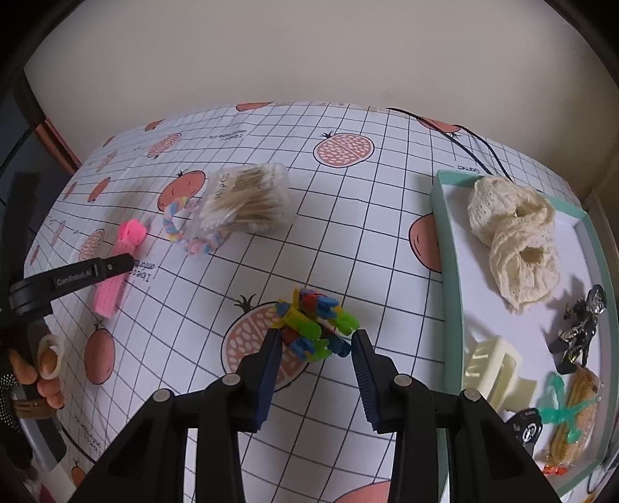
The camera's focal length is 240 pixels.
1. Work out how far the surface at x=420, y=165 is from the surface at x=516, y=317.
17.4 cm.
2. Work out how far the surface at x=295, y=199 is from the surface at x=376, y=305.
11.7 cm.
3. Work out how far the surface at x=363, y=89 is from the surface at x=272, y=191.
27.1 cm.
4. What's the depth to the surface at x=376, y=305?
15.8 cm.
